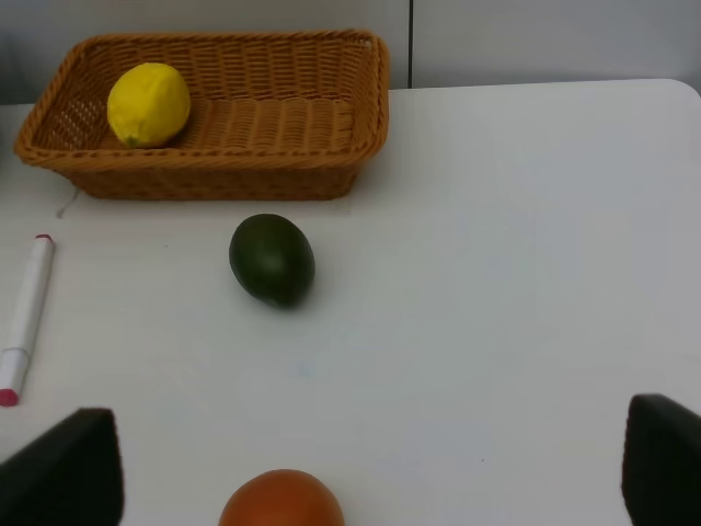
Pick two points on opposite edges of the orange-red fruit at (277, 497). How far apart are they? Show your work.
Physical size ≈ 5.6 cm
Opposite edges: (230, 497), (335, 497)
Size in pixels = 335 - 230 = 105 px
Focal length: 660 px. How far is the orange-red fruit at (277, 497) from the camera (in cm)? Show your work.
Depth = focal length * physical size / size in pixels = 660 * 5.6 / 105 = 35.2 cm
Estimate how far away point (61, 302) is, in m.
0.51
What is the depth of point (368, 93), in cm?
61.3
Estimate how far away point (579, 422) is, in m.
0.42
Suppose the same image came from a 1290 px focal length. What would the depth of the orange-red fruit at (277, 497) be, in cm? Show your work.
Depth = focal length * physical size / size in pixels = 1290 * 5.6 / 105 = 68.8 cm
